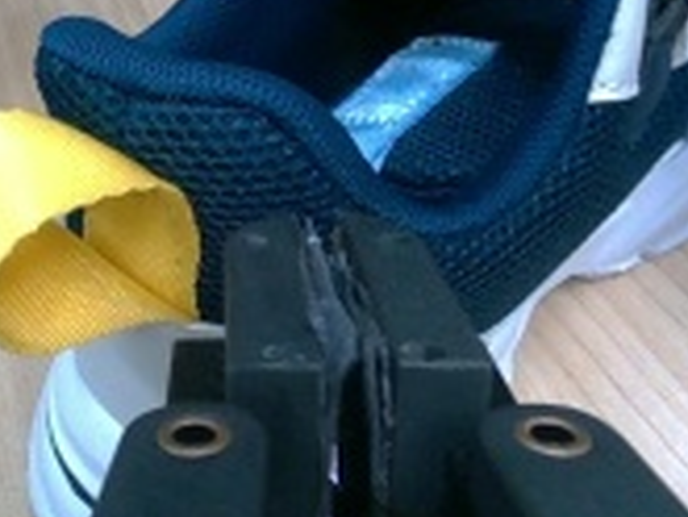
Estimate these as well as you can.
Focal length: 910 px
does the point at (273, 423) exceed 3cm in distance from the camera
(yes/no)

Yes

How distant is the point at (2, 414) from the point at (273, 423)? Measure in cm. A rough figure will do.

About 13cm apart.

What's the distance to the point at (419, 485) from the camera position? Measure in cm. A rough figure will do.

About 8cm from the camera.

